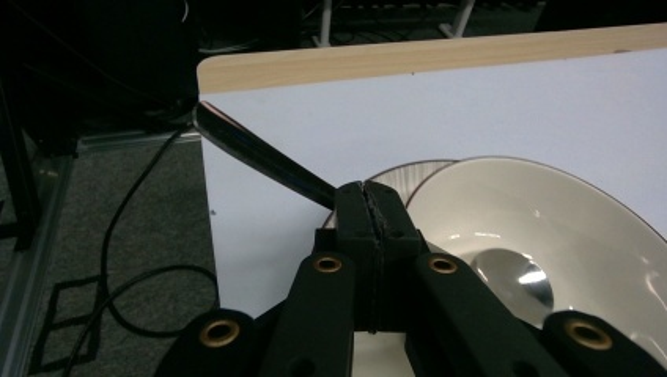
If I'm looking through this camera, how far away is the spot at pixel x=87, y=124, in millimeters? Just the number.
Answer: 1126
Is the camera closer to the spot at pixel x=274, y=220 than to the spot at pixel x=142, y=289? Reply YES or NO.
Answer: YES
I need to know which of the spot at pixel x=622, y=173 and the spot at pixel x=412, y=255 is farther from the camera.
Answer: spot at pixel x=622, y=173
